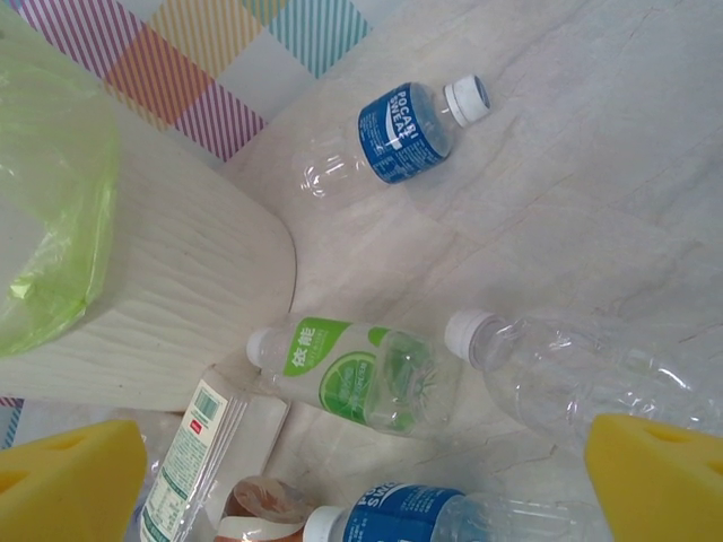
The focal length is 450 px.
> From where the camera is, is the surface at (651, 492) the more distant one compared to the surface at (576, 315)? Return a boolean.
False
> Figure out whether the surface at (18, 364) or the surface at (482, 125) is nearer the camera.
surface at (18, 364)
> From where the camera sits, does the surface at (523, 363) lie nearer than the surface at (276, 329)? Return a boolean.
True
